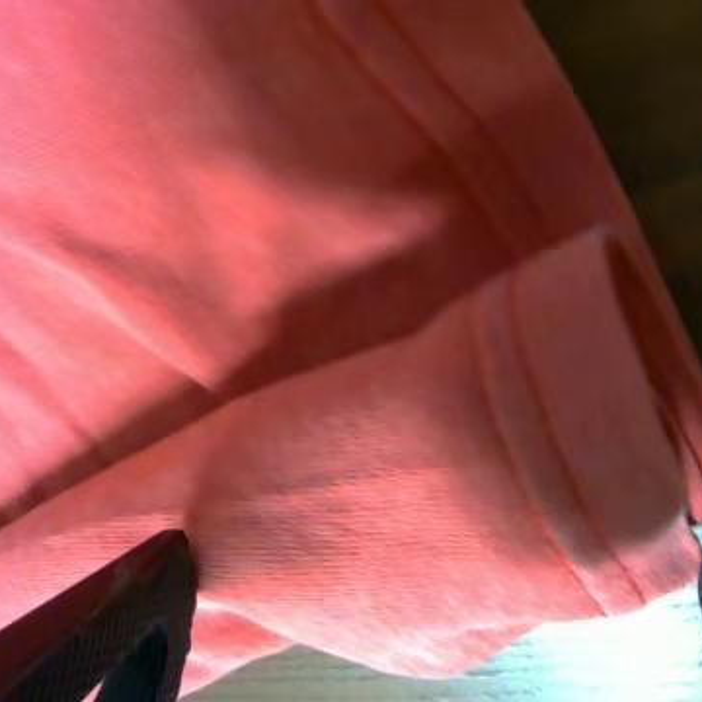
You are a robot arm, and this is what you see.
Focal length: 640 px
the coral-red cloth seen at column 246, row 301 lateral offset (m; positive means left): 0.034
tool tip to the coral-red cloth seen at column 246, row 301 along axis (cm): 3.2
